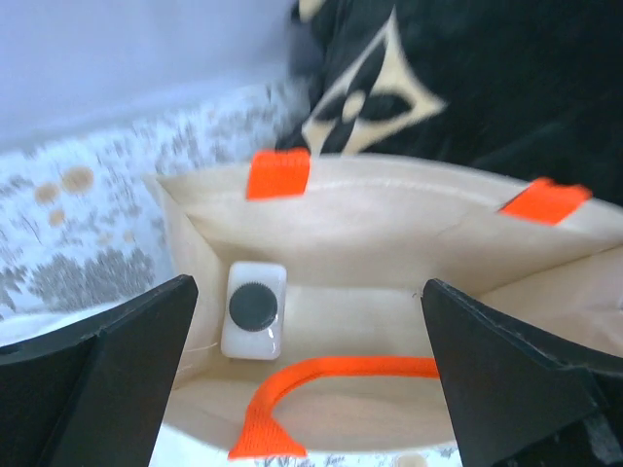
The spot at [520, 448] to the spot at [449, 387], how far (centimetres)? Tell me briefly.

I'd say 4.3 centimeters.

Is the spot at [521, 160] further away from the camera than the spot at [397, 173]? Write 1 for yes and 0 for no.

1

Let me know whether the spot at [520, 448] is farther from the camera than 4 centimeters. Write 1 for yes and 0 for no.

1

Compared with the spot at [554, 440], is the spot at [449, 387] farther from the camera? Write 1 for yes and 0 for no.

1

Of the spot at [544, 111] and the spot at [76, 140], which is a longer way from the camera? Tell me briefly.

The spot at [76, 140] is further.

